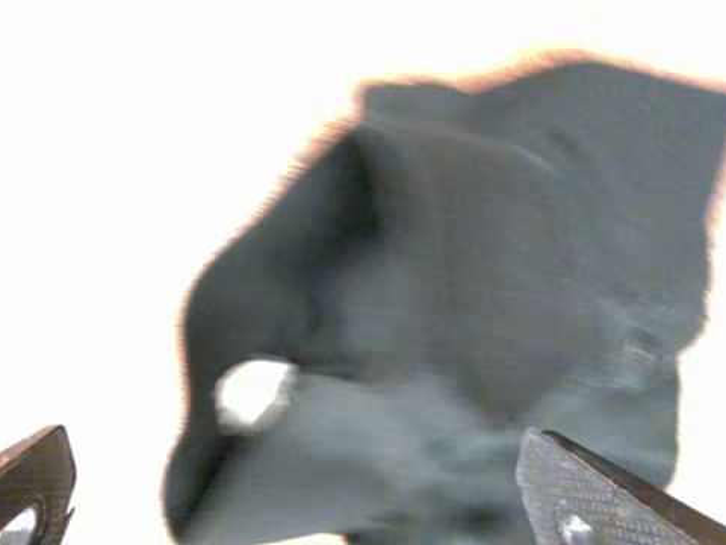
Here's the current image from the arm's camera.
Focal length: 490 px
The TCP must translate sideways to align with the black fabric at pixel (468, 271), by 7.0 cm right.
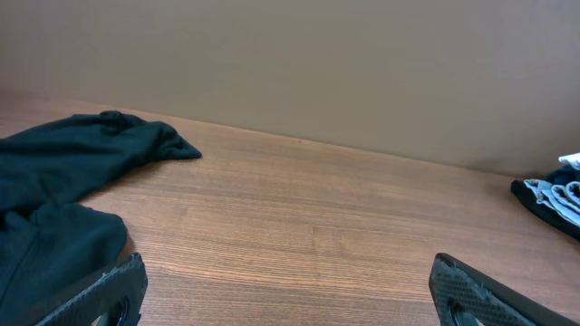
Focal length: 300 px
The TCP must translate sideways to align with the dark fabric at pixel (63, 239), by 20.7 cm left.
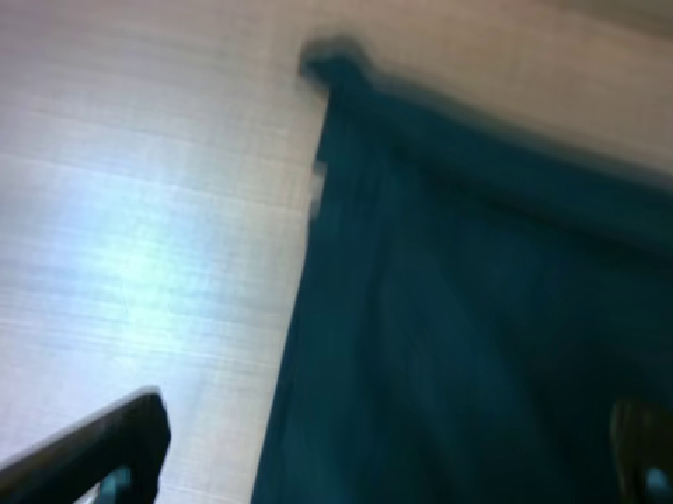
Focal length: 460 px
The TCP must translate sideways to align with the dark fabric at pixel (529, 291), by 8.2 cm right.
